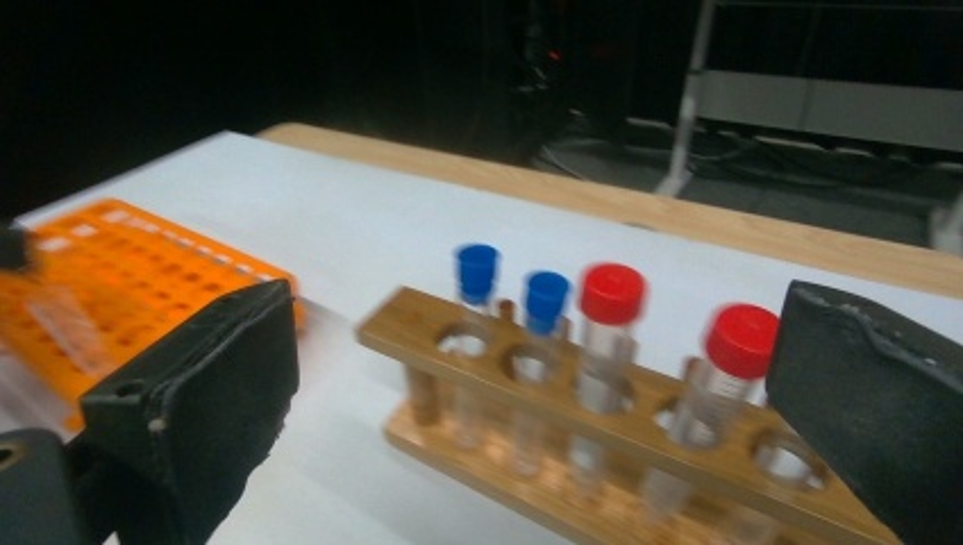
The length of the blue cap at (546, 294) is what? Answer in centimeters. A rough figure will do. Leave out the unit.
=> 2
